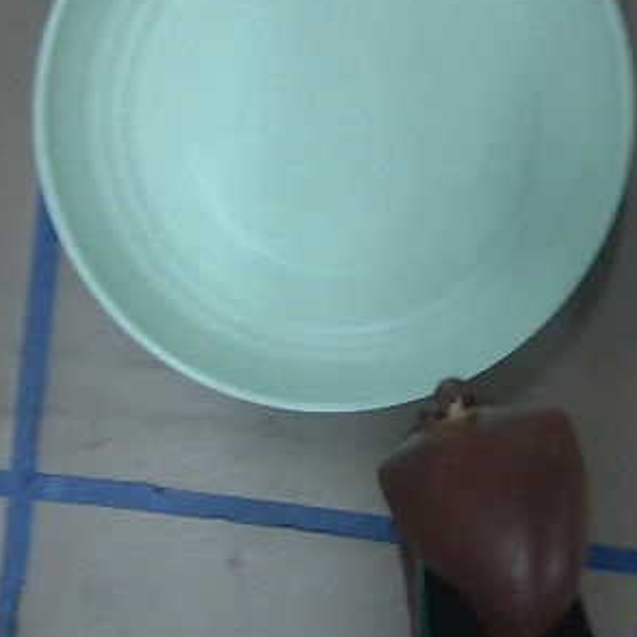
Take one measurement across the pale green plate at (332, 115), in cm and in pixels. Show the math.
Actual size ≈ 19.9 cm
Edges: (35, 108), (633, 108)
Size in pixels = 633 - 35 = 598 px
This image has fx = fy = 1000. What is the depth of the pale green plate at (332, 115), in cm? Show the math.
Distance = focal length × actual size / size in pixels = 1000 × 19.9 / 598 = 33.3 cm
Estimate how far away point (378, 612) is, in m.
0.376
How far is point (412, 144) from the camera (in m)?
0.357
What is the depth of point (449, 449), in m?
0.142
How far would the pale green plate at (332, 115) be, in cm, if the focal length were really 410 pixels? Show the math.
Distance = focal length × actual size / size in pixels = 410 × 19.9 / 598 = 13.6 cm
